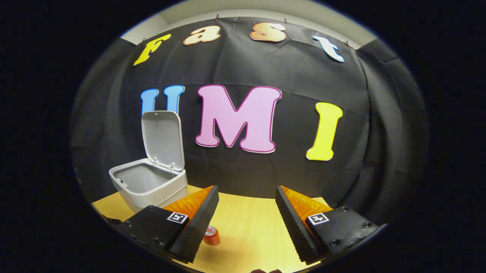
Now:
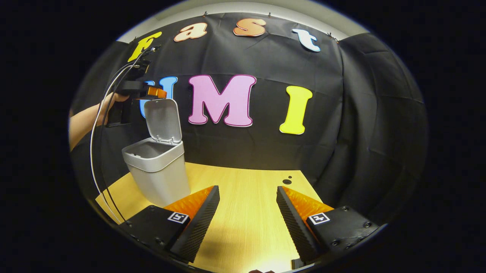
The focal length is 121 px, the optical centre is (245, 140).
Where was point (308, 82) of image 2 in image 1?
[338, 98]
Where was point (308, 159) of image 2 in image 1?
[331, 186]
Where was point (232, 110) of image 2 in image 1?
[251, 132]
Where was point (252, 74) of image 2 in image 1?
[276, 86]
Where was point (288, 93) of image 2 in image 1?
[317, 111]
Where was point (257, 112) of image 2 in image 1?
[282, 135]
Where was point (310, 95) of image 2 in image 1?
[341, 114]
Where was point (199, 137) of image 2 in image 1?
[208, 161]
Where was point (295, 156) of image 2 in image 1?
[319, 184]
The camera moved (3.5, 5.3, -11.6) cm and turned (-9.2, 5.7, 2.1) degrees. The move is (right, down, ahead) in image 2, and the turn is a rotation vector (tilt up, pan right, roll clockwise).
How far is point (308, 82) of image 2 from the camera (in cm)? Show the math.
Match in image 1: (338, 98)
Lens distortion: too large to triangulate
Estimated depth ≈ 52.1 cm
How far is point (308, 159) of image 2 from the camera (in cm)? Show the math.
Match in image 1: (331, 186)
Lens distortion: too large to triangulate
Estimated depth ≈ 70.7 cm
